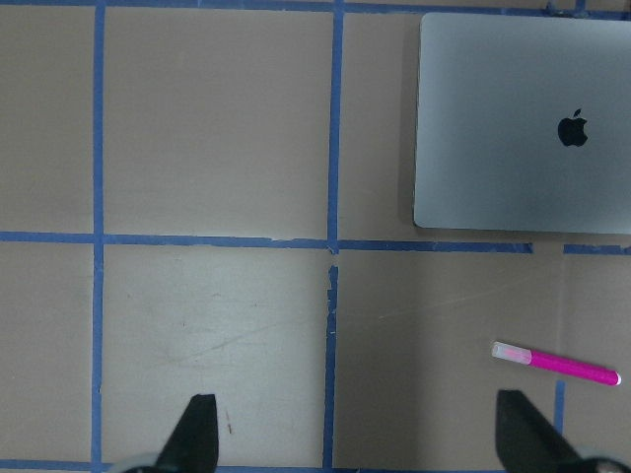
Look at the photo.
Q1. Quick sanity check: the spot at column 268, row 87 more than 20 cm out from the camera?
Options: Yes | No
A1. Yes

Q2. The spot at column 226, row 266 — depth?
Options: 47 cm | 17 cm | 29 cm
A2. 47 cm

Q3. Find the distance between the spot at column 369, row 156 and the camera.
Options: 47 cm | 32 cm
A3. 47 cm

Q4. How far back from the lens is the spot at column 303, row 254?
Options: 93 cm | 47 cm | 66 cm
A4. 47 cm

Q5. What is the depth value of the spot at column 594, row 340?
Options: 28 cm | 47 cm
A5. 47 cm

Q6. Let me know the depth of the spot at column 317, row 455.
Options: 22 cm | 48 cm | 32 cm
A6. 48 cm

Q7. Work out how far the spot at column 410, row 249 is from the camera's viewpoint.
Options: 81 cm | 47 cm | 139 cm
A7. 47 cm

